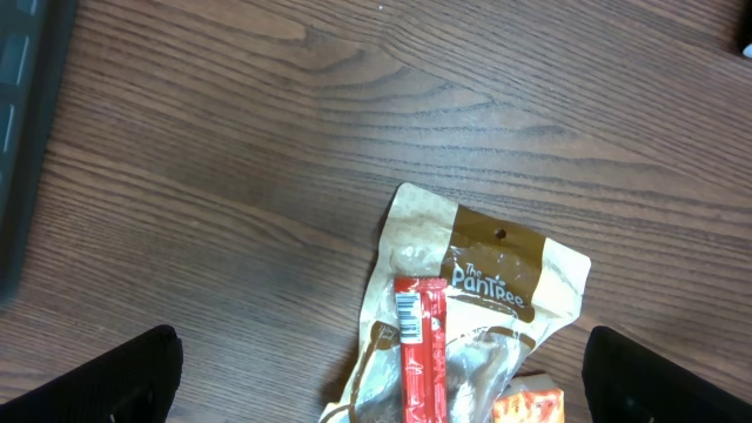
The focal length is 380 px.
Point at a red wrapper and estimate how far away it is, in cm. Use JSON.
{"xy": [418, 291], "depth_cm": 24.4}
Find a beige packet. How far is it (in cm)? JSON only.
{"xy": [515, 275], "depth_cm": 25.8}
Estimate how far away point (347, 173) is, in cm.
26.1
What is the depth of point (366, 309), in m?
0.274
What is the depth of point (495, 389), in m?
0.268
